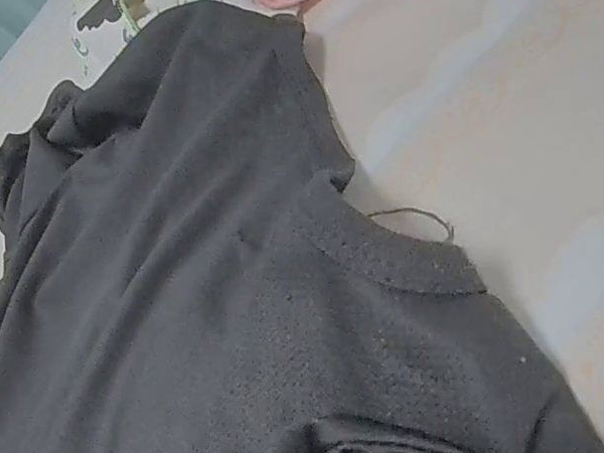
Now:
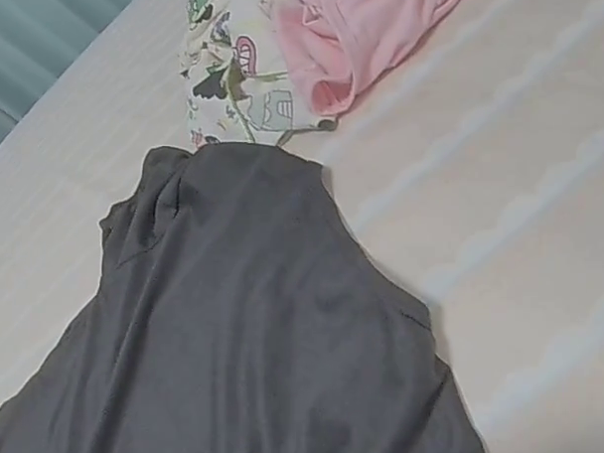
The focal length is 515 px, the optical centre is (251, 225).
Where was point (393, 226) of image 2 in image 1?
[453, 156]
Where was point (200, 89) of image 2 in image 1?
[86, 20]
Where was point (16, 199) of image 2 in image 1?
out of view
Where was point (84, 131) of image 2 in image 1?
out of view
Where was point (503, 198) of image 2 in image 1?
out of view
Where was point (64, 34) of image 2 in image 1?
out of view
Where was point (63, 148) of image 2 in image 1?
out of view
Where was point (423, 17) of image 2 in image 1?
out of view
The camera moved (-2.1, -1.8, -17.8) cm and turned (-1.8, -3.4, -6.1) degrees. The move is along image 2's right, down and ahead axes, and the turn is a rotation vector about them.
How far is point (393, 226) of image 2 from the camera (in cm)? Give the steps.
Match in image 1: (453, 156)
Lens distortion: too large to triangulate
Depth by eye ≈ 31.3 cm
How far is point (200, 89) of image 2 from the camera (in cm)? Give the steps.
Match in image 1: (86, 20)
Lens distortion: too large to triangulate
Depth by eye ≈ 47.4 cm
